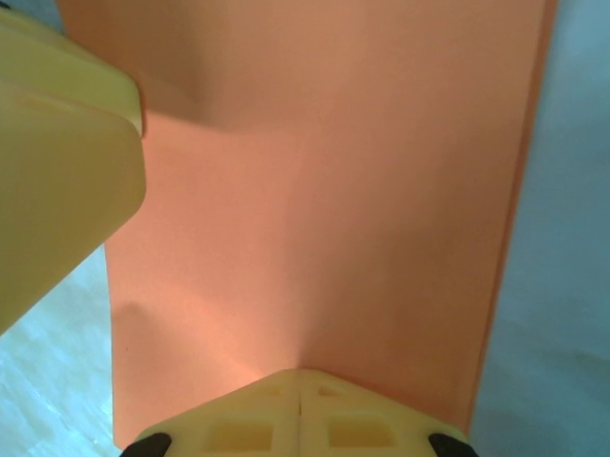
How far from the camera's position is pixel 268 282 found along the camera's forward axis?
8.7 centimetres

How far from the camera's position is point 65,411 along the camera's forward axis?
160 millimetres

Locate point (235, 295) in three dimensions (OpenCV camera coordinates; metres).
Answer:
(-0.016, 0.015, 0.093)

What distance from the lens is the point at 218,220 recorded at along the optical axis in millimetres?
88

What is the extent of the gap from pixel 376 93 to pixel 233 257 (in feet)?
0.151

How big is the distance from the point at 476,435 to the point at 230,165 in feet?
0.229

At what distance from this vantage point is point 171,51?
0.264 feet

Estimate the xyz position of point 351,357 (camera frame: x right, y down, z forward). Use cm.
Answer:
(0.9, 2.6, 8.2)

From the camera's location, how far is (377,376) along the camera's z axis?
0.081 m

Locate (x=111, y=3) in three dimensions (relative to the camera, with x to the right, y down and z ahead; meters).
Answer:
(-0.040, -0.047, 0.084)

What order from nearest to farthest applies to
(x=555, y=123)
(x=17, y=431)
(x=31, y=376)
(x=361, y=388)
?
(x=555, y=123), (x=361, y=388), (x=31, y=376), (x=17, y=431)

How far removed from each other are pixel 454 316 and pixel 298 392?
3.2cm

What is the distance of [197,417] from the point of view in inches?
2.70

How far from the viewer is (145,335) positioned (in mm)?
114

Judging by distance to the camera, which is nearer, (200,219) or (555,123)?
(555,123)

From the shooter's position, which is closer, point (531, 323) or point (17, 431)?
point (531, 323)

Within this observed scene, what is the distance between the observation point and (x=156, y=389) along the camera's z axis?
12.0 cm

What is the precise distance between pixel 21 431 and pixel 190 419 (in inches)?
7.31

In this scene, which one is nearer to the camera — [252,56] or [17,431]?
[252,56]

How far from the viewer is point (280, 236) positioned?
0.082m

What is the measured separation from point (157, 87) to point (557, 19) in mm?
71

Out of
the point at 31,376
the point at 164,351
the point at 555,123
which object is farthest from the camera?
the point at 31,376
